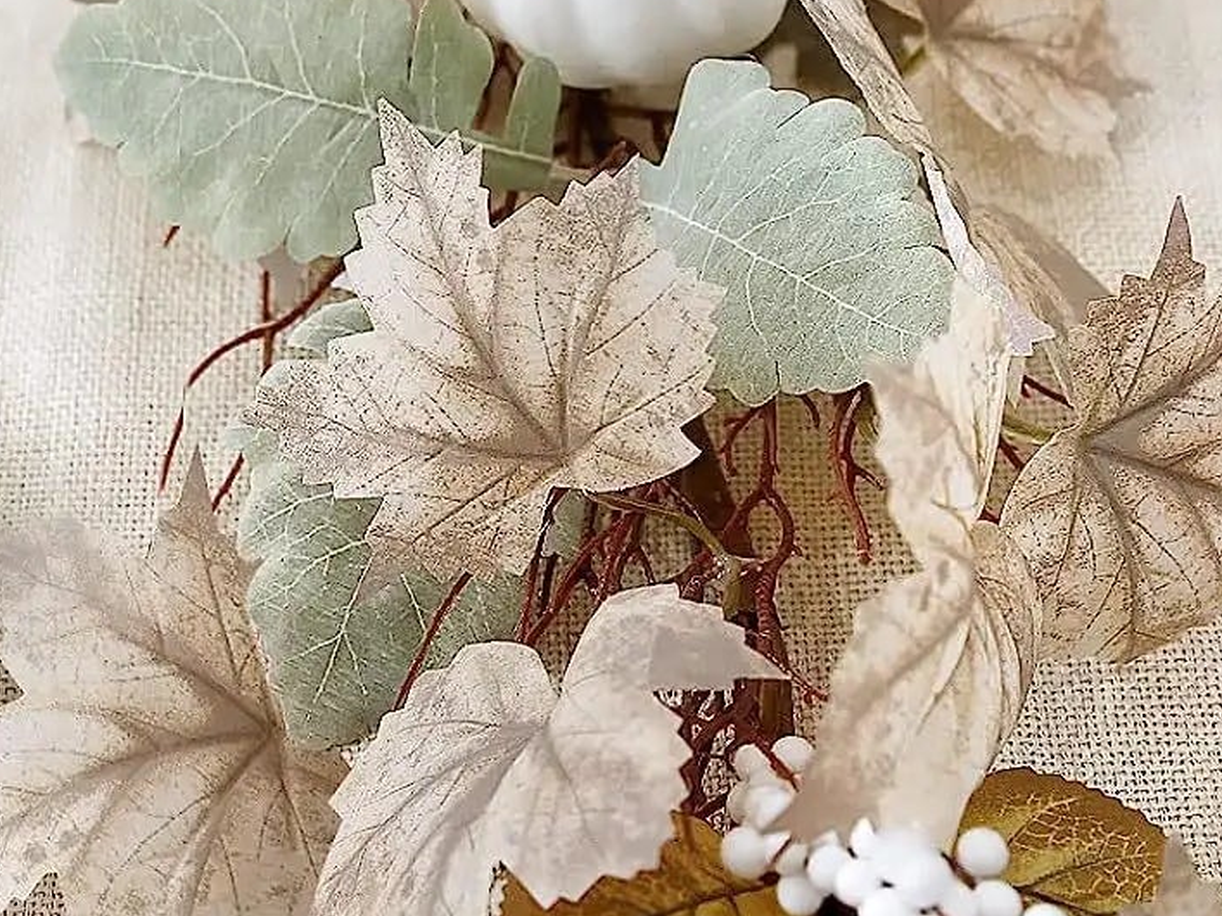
<question>Guess how far the sage green leaf at pixel (x=273, y=99) is from the lens.
[A] 20.6 centimetres
[B] 10.0 centimetres
[C] 42.5 centimetres
[D] 87.7 centimetres</question>
<answer>D</answer>
